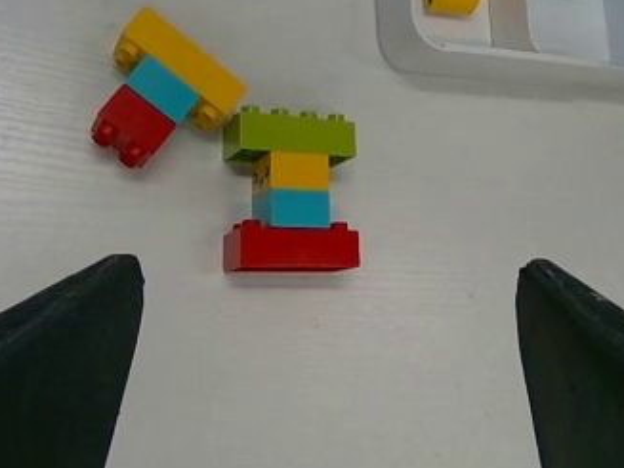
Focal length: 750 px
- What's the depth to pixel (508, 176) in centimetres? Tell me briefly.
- Approximately 46 cm.
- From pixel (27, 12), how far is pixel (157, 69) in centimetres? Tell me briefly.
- It's about 7 cm.
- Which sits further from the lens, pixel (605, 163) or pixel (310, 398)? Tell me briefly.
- Pixel (605, 163).
